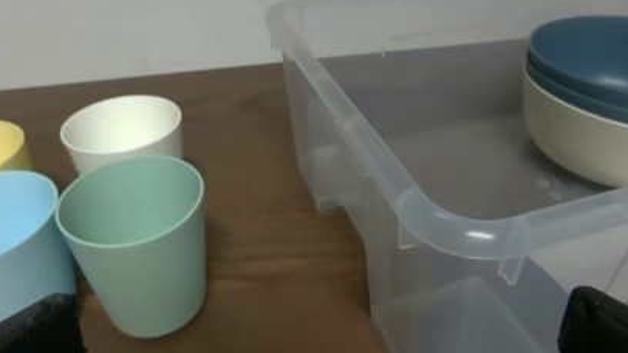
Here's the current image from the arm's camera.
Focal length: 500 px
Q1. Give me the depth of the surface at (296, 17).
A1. 14.2 in.

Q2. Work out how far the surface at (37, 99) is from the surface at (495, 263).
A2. 21.3 in.

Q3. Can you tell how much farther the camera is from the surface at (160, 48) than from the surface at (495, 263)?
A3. 15.6 in.

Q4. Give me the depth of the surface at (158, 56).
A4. 22.9 in.

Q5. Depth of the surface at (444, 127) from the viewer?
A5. 18.2 in.

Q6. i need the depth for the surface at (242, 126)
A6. 19.5 in.

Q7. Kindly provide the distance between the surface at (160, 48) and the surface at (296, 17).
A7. 10.9 in.

